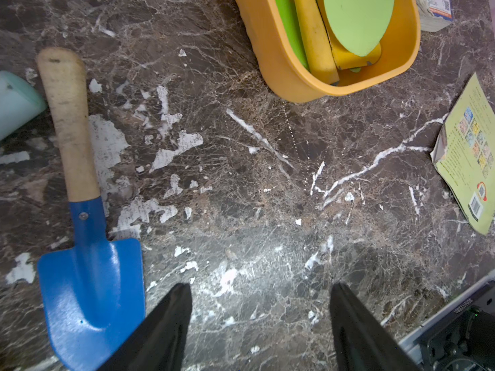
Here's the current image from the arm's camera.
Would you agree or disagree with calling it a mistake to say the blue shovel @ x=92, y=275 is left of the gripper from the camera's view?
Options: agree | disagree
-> disagree
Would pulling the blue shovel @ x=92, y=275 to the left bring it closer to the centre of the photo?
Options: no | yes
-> no
